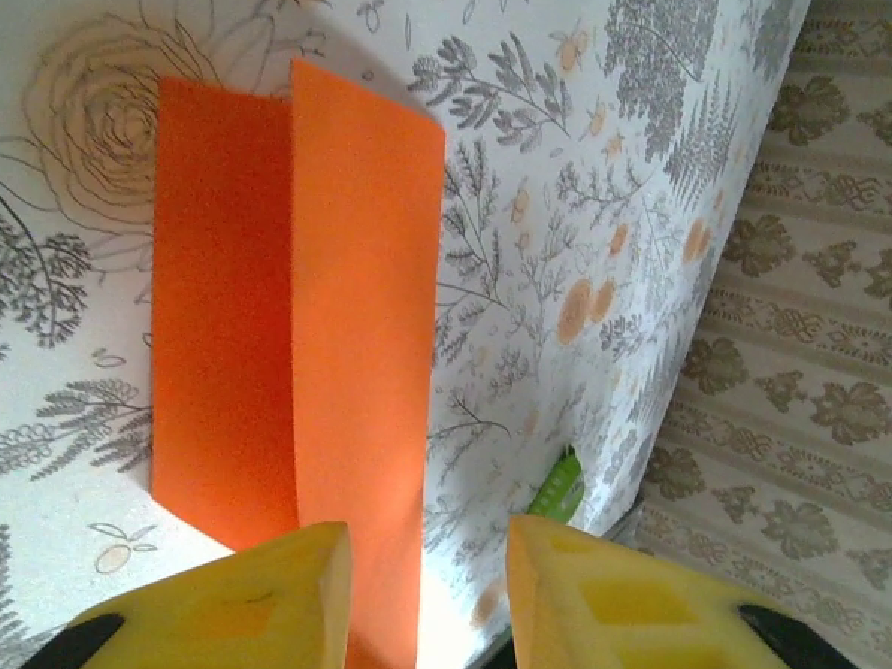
The lateral offset of the red-orange paper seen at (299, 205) from the gripper fingertips is 1 inch to the left.
Moving straight along its axis, the tool tip reaches the level of the red-orange paper after 2 inches.
The up/down offset of the red-orange paper from the tool axis, in the gripper frame, is 2 inches up.
